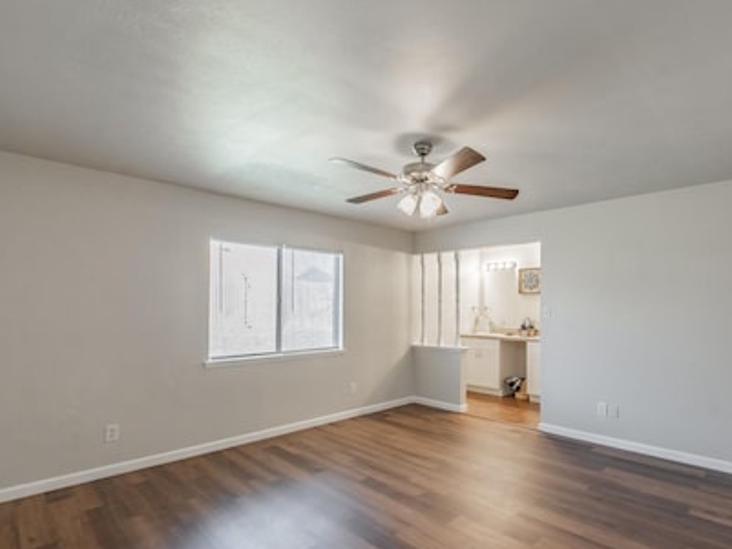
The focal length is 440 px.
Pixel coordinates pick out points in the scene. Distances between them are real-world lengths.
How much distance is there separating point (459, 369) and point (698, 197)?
320cm

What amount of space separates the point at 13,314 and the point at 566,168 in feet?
13.5

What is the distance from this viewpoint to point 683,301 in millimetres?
3433

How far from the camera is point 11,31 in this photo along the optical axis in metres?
2.06

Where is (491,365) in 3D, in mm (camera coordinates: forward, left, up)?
(6471, -2002, -1437)

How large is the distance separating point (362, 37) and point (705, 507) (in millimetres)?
3453

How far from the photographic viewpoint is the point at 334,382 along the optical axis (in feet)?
16.9

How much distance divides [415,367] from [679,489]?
3599 mm

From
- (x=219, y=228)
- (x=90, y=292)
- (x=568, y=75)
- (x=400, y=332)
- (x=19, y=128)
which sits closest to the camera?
(x=568, y=75)

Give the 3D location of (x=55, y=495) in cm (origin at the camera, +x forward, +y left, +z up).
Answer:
(337, 217, -160)

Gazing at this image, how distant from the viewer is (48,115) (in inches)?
112

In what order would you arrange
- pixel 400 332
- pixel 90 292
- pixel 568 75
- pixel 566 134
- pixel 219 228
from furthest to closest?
pixel 400 332 → pixel 219 228 → pixel 90 292 → pixel 566 134 → pixel 568 75

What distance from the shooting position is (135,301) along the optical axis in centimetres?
395

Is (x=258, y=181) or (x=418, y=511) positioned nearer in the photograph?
(x=418, y=511)

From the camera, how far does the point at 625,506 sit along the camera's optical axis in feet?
8.52

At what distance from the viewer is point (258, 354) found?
184 inches

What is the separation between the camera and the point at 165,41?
6.63 ft

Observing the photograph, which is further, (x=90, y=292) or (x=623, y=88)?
(x=90, y=292)

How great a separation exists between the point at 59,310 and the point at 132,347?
55 cm

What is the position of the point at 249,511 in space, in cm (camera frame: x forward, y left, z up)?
(291, 74, -158)

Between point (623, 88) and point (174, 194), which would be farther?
point (174, 194)

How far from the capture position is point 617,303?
3.87 m

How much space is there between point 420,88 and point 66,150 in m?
2.59
